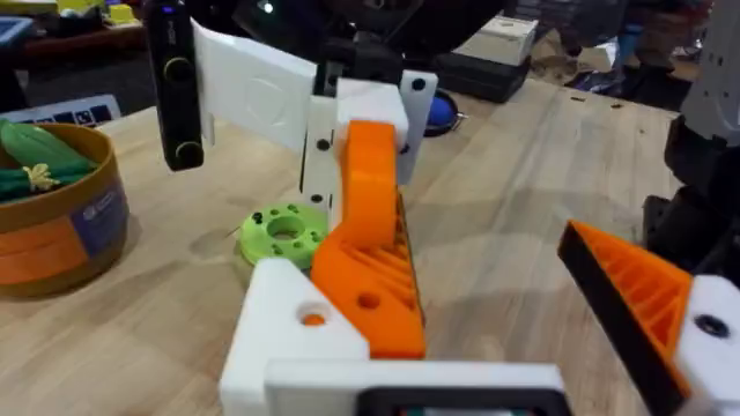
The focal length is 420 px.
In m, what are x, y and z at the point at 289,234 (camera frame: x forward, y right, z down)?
(0.433, -0.079, 0.022)

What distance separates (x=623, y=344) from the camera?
16.8cm

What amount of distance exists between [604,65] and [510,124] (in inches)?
34.11

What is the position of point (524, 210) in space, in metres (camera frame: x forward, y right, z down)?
(0.508, 0.190, -0.002)

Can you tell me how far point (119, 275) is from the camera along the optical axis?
376 mm

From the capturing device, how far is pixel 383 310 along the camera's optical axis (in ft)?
0.471

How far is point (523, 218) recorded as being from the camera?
492mm

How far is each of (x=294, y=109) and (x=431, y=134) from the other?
417 mm

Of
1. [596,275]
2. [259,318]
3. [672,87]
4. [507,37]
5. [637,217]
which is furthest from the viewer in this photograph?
[672,87]

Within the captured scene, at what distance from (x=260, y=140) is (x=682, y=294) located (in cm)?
53.3

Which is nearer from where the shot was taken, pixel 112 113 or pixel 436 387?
pixel 436 387

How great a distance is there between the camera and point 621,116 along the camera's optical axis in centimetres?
78.5

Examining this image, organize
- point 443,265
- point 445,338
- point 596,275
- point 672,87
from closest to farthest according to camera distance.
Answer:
point 596,275
point 445,338
point 443,265
point 672,87

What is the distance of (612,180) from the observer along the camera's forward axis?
0.582m

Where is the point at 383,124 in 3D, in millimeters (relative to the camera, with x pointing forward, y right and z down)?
(186, 7, -39)

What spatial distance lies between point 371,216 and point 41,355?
29.9 cm

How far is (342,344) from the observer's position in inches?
4.73

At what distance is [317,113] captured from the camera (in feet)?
0.782

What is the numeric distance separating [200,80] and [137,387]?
0.219 m

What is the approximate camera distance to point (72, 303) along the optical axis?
0.348 m

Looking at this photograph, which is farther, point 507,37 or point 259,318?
point 507,37

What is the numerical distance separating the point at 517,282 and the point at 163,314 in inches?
12.56

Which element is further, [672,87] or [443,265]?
[672,87]
